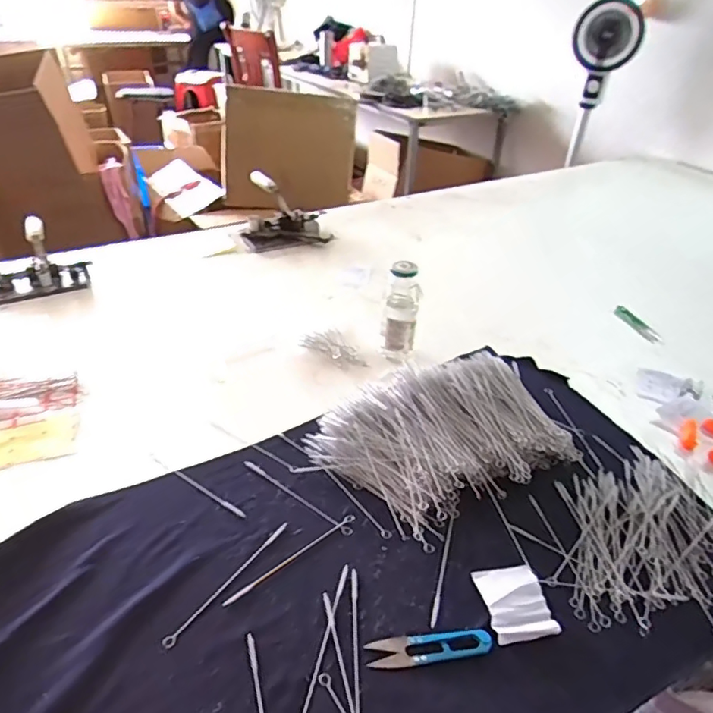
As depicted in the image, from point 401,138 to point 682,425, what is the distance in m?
1.75

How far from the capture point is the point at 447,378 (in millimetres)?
768

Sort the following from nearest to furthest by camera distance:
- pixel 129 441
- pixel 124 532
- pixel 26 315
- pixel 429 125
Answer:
1. pixel 124 532
2. pixel 129 441
3. pixel 26 315
4. pixel 429 125

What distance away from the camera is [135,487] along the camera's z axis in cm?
65.8

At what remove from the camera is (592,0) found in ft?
6.47

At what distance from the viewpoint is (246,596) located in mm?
555

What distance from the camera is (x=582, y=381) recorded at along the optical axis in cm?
85.0

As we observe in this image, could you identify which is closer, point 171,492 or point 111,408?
point 171,492

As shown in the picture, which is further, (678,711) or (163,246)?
(163,246)

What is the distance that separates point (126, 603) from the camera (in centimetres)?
53.8

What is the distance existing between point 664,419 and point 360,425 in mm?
446

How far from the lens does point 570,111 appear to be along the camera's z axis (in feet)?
6.61

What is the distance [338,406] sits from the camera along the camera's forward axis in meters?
0.75

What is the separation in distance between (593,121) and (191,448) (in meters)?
2.14

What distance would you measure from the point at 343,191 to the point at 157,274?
122.7cm

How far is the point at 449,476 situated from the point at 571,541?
0.507 feet

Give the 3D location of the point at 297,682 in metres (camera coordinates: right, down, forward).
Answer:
(-0.053, 0.293, 0.491)

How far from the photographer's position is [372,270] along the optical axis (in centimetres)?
114.7

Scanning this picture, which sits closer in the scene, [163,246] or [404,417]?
[404,417]

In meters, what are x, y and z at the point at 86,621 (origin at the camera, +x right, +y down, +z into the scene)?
(-0.258, 0.253, 0.520)

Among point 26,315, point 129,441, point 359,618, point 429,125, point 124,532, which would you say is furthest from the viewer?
point 429,125

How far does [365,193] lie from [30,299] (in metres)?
1.66

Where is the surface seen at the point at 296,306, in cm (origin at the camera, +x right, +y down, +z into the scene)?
(-11.5, -9.6, 105.8)
